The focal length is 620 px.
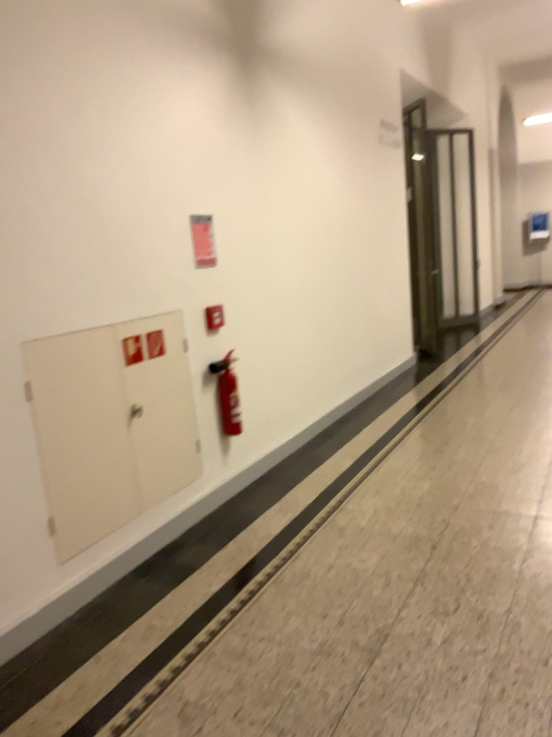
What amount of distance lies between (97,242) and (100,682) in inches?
73.5

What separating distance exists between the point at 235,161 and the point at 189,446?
1842 mm

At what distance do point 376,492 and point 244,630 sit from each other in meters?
1.45

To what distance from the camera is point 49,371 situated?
8.76ft

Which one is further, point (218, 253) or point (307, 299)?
point (307, 299)

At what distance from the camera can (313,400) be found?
16.2 ft

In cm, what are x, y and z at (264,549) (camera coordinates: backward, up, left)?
(-307, -94, 5)

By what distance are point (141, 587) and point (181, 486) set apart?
2.41ft

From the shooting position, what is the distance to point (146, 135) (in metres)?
3.20

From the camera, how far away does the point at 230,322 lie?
13.0 feet

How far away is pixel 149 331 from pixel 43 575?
128 centimetres

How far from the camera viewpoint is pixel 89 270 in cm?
288

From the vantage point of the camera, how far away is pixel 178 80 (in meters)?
3.43

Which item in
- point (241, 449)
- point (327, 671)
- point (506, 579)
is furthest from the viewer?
point (241, 449)

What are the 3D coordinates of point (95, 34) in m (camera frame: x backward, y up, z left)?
(-2.87, 1.51, 0.83)

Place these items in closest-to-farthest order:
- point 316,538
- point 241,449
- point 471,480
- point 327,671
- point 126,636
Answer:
point 327,671 → point 126,636 → point 316,538 → point 471,480 → point 241,449

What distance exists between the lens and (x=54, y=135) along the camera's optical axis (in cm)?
268

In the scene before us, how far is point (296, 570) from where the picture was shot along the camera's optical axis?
9.37 ft

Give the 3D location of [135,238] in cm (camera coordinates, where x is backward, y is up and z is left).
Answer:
(-316, 62, 71)

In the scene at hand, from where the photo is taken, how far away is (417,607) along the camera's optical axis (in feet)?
8.14

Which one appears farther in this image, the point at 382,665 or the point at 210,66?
the point at 210,66

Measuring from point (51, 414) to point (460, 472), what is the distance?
246cm

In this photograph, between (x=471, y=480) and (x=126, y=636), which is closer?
(x=126, y=636)
